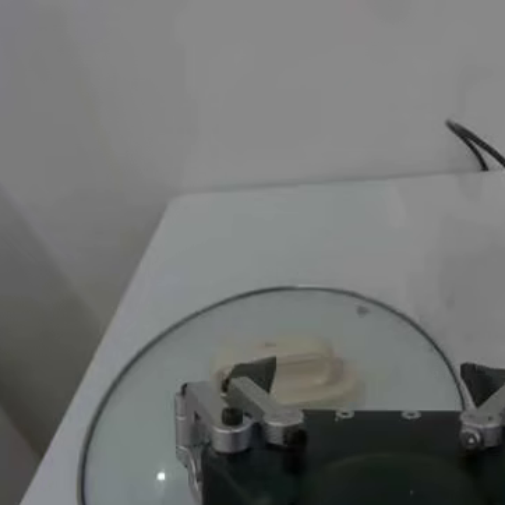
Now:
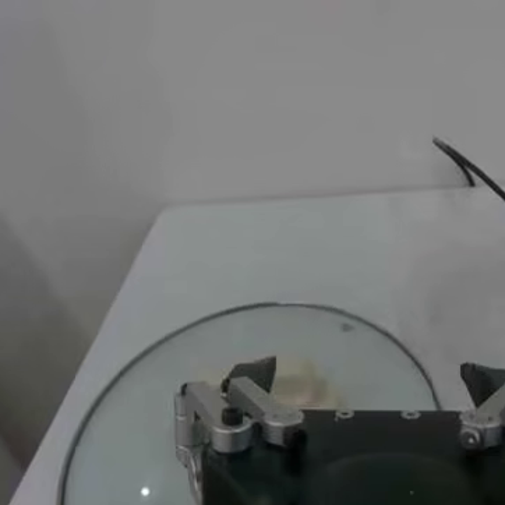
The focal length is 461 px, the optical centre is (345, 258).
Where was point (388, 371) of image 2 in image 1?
[405, 353]
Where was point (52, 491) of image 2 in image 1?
[71, 472]
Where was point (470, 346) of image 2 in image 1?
[489, 328]
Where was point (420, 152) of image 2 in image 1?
[433, 136]
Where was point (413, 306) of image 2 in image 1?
[429, 288]
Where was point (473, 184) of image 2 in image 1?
[487, 169]
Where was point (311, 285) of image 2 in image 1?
[325, 269]
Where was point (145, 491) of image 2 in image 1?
[161, 476]
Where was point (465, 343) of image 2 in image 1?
[483, 325]
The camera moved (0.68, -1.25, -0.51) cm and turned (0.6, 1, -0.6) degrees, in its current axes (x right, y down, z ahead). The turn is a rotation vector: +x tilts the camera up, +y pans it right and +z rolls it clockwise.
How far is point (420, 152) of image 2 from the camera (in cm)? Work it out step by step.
In image 1: (433, 136)
Lens distortion: small
With the camera's turn undone = (433, 136) rotated by (-0.6, -1, 0.6) degrees = (426, 142)
Disparity in y = 142 - 152 = -10 px
Pixels from centre = 142 - 258 = -116 px
Depth = (focal length × move down - pixels from centre × move ahead) / disparity = (461 × (-1.25) - (-116) × (-0.51)) / (-10) = (-576.25 - 59.16) / (-10) = -635.41 / (-10) = 63.5 cm
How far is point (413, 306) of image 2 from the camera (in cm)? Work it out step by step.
In image 1: (429, 288)
Lens distortion: small
With the camera's turn undone = (429, 288) rotated by (-0.6, -1, 0.6) degrees = (420, 294)
Disparity in y = 294 - 306 = -12 px
Pixels from centre = 294 - 258 = 36 px
Depth = (focal length × move down - pixels from centre × move ahead) / disparity = (461 × (-1.25) - 36 × (-0.51)) / (-12) = (-576.25 - (-18.36)) / (-12) = -557.89 / (-12) = 46.5 cm
